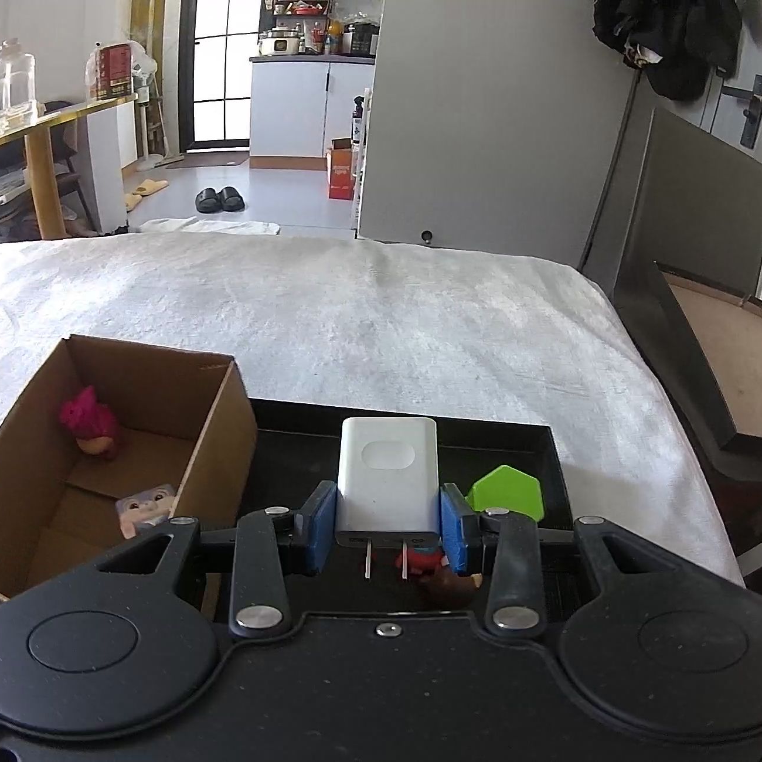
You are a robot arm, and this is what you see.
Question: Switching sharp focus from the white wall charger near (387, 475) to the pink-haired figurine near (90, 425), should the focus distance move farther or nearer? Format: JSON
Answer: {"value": "farther"}

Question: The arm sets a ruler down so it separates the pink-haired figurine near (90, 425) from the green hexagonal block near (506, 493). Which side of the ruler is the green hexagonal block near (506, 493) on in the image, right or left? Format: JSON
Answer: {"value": "right"}

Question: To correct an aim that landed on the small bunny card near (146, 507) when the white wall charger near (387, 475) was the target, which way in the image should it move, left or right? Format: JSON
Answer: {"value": "right"}

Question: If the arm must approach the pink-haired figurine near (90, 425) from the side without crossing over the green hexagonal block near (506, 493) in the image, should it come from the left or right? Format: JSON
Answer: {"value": "left"}

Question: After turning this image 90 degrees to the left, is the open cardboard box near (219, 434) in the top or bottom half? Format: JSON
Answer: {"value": "bottom"}

